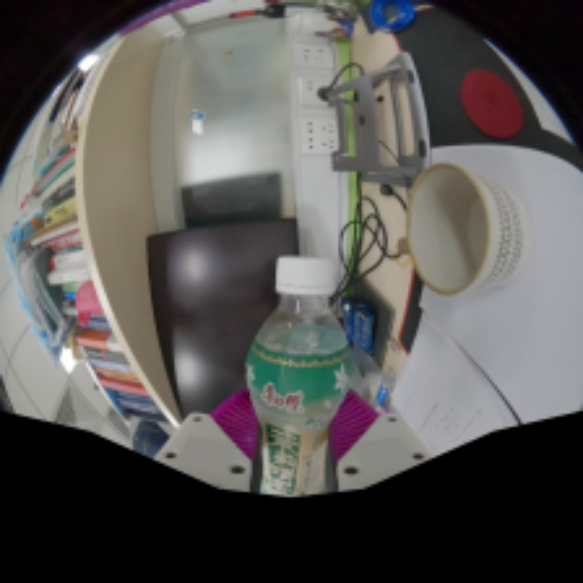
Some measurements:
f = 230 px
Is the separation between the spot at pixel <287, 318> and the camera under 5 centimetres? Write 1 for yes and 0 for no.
0

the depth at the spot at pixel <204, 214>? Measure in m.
The camera is 0.469 metres from the spot at pixel <204, 214>.

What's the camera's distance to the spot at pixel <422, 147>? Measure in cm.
Somewhere near 20.4 centimetres.

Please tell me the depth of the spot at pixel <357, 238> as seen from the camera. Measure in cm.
It's roughly 48.7 centimetres from the lens.

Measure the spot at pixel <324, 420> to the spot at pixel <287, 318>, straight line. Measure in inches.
It's about 2.2 inches.

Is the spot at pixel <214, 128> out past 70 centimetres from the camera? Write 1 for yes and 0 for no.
0

